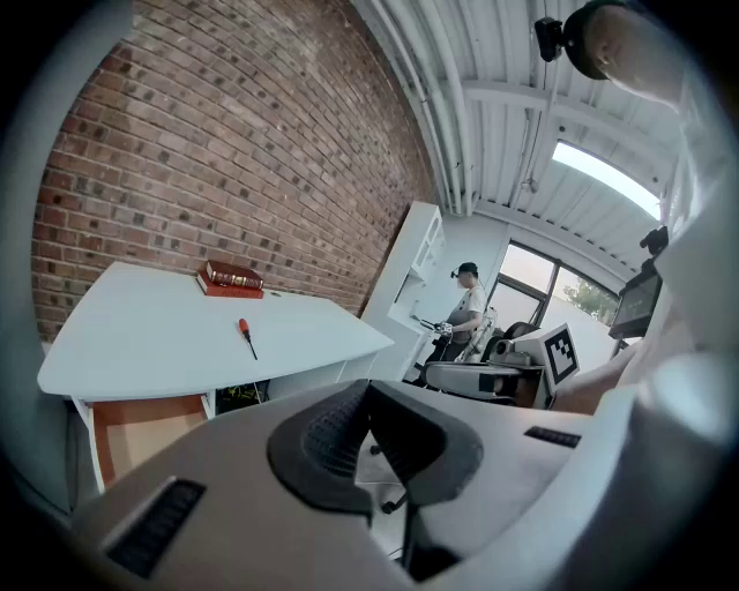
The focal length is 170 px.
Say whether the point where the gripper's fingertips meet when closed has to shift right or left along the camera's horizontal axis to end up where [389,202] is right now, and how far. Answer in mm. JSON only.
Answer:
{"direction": "right", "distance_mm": 189}

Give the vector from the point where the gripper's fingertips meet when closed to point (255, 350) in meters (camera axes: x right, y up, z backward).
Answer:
(-0.301, -0.089, -0.290)

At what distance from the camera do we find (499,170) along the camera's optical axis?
1.637 meters

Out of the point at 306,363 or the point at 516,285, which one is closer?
the point at 306,363

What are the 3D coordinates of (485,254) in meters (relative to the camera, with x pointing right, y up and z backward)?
(1.834, 0.647, -2.386)

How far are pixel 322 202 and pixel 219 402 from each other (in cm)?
134.8

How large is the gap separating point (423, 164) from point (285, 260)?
5.861ft

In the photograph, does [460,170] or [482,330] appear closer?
[482,330]

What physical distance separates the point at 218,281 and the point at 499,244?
3261 mm

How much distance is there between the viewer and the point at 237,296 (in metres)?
0.608

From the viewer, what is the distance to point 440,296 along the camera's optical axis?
2.581 meters

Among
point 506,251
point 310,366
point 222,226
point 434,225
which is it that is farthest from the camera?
point 506,251

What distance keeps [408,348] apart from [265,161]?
1637mm

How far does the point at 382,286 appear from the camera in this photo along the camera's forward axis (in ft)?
5.533

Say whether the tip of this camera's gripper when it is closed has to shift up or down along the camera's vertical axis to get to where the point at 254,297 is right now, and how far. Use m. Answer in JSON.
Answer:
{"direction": "up", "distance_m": 0.047}

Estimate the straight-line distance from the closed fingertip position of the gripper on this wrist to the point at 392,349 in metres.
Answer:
1.550

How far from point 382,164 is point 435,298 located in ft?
6.614

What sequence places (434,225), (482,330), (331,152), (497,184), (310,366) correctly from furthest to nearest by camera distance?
(497,184) > (434,225) > (482,330) > (331,152) > (310,366)

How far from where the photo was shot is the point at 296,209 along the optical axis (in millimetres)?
841

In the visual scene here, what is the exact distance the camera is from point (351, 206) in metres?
1.138

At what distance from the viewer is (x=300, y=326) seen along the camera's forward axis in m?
0.667

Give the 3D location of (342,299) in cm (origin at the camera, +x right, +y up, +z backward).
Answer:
(-22.3, -3.2, -151.3)

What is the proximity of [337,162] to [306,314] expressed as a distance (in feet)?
2.964

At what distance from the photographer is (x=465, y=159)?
1417mm

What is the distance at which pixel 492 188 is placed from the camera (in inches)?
80.23

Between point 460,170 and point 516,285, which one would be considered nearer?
point 460,170

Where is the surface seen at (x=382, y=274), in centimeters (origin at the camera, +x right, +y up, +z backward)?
(14.7, 21.5, -170.6)
